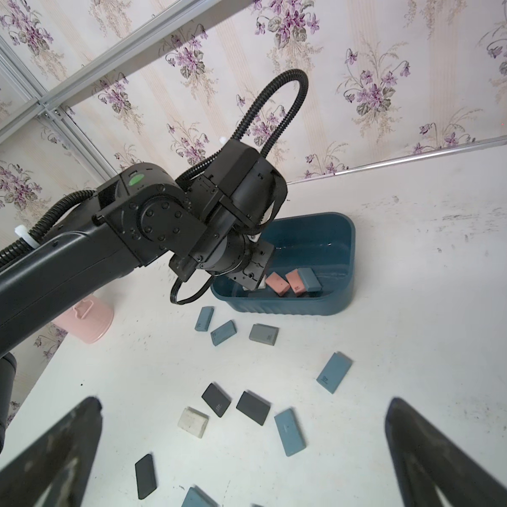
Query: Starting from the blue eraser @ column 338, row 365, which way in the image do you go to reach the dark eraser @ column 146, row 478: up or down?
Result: down
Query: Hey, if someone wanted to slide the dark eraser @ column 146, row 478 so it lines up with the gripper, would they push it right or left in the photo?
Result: right
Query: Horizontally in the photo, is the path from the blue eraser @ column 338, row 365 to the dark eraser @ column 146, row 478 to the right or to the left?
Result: left
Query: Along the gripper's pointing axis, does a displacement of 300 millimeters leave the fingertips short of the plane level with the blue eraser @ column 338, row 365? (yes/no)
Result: no
